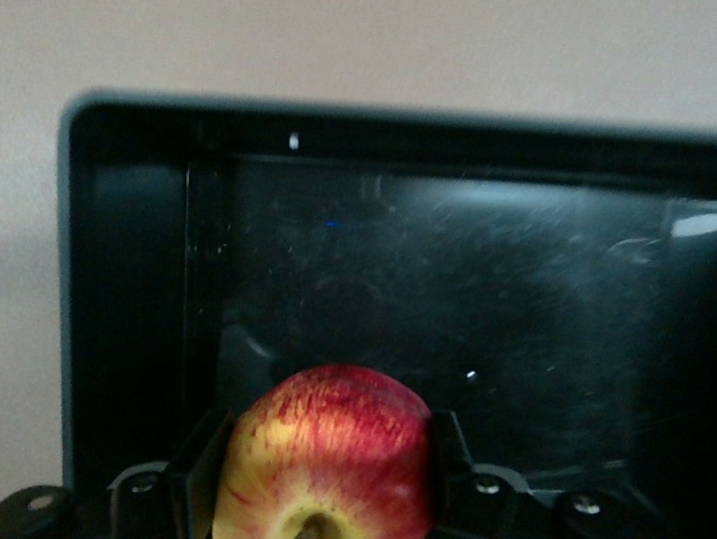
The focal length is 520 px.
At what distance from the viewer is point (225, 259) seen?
0.865ft

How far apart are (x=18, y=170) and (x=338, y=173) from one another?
0.16 meters

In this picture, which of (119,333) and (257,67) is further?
(257,67)

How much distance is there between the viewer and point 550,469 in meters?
0.28

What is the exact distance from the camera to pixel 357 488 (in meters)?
0.13

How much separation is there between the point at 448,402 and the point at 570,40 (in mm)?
194

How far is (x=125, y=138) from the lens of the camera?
0.632ft

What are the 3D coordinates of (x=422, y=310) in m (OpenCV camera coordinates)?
(0.033, 0.021, 0.268)

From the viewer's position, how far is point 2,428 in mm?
275

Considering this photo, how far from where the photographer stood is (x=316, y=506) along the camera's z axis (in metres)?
0.13

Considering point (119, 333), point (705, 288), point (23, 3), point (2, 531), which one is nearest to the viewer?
point (2, 531)

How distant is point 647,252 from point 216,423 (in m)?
0.23

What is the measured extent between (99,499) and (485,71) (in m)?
0.24

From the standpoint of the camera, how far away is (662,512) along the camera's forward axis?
0.942 feet

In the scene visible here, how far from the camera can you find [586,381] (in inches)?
10.86

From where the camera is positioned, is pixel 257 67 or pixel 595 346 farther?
pixel 595 346

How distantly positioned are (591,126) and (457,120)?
4.7cm

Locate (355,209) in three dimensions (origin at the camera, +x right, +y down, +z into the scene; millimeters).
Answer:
(-1, -30, 261)

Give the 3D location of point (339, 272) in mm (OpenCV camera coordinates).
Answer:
(-9, 2, 265)

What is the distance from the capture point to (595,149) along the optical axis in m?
0.20

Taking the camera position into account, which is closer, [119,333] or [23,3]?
[119,333]

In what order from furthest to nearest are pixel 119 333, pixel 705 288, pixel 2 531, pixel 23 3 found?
pixel 705 288, pixel 23 3, pixel 119 333, pixel 2 531

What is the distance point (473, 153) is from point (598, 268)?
9.7cm
